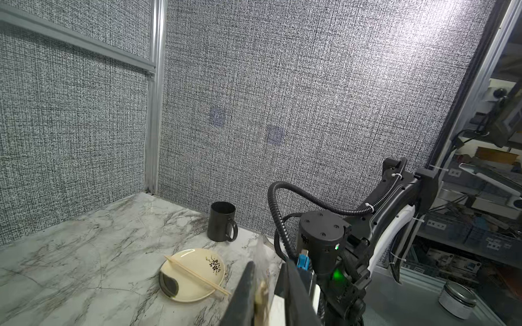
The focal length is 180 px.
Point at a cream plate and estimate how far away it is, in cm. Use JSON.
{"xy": [195, 296], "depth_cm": 39.7}
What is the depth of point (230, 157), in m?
0.715
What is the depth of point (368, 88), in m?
0.571
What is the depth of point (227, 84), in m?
0.666
